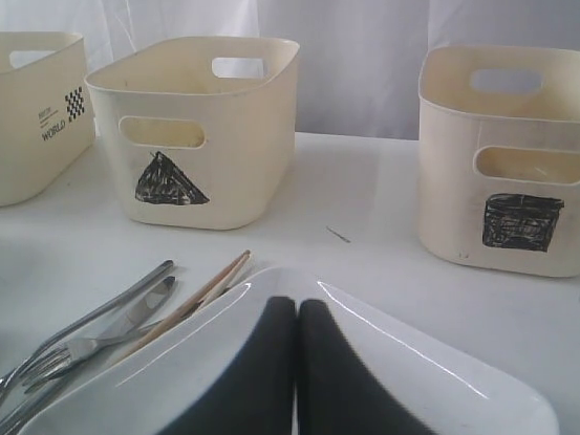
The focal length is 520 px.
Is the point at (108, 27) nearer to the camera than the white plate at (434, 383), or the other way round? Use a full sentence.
Depth-wise, of the white plate at (434, 383) and the point at (108, 27), the nearer is the white plate at (434, 383).

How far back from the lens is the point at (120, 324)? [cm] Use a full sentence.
The range from the camera to the point at (120, 324) is 41.8 cm.

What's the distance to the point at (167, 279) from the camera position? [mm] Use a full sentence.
In camera coordinates, the point at (167, 279) has a depth of 467 mm.

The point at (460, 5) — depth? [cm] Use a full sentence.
The z-distance from the camera to the point at (460, 5) is 63.8 cm.

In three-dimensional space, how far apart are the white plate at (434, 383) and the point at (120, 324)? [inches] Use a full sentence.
The 3D distance between the white plate at (434, 383) and the point at (120, 324) comes to 9.6 in.

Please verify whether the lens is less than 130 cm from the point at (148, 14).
yes

